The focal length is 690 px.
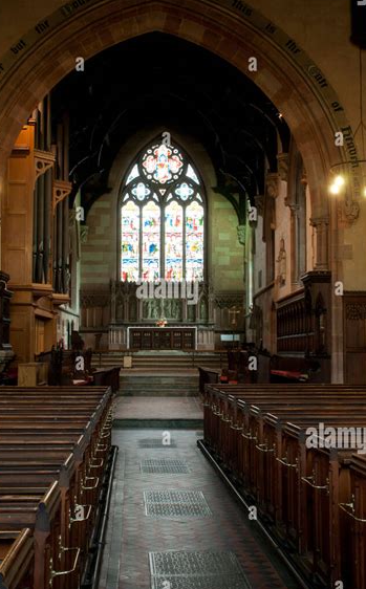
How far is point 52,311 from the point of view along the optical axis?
57.2 feet

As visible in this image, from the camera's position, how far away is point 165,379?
17.0 metres

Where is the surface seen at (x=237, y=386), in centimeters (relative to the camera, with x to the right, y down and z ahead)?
(73, 123, 920)

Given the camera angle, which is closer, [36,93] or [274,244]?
[36,93]

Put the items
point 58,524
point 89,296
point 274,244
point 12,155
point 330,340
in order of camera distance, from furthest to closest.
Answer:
point 89,296
point 274,244
point 12,155
point 330,340
point 58,524

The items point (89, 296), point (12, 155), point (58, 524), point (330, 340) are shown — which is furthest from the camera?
point (89, 296)

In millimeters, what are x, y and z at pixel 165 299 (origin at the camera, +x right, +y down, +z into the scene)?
(-662, 178, 25405)

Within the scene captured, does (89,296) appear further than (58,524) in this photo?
Yes

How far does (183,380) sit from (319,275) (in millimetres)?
5732

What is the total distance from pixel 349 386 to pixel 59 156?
11.7 metres

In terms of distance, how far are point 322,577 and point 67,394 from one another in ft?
14.4

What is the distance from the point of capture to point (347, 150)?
12481 mm

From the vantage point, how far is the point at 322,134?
1275 centimetres

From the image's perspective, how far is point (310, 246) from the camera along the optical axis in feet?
49.5

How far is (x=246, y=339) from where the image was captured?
25.2 metres

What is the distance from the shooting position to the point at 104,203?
2645 cm

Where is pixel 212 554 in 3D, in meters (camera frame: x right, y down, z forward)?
(0.20, 1.77, 4.62)

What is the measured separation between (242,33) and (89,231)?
14.3 meters

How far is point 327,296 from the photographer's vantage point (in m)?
12.4

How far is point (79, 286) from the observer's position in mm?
25671

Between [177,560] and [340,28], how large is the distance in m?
11.0

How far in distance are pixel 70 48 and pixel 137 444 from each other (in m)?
7.70

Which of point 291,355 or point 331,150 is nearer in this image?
point 331,150
